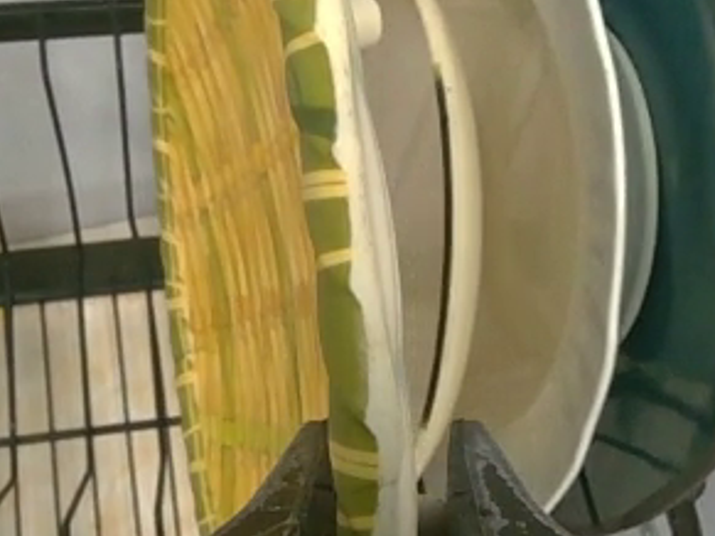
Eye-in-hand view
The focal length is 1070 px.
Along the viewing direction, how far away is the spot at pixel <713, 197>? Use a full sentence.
In this image, the depth of the spot at pixel <713, 197> is roughly 8 inches.

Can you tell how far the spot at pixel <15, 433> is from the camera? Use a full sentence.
The spot at pixel <15, 433> has a depth from the camera of 21 inches.

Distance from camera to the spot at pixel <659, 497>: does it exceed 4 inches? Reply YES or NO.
YES

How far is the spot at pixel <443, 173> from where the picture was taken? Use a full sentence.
By my estimate, the spot at pixel <443, 173> is 9 inches from the camera.

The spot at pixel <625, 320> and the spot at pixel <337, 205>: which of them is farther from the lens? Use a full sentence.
Of the spot at pixel <625, 320> and the spot at pixel <337, 205>, the one farther from the camera is the spot at pixel <625, 320>.

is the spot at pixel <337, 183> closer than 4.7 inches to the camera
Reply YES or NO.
YES

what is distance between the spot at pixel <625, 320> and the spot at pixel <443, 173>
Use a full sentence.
The straight-line distance between the spot at pixel <625, 320> and the spot at pixel <443, 173> is 2 inches.

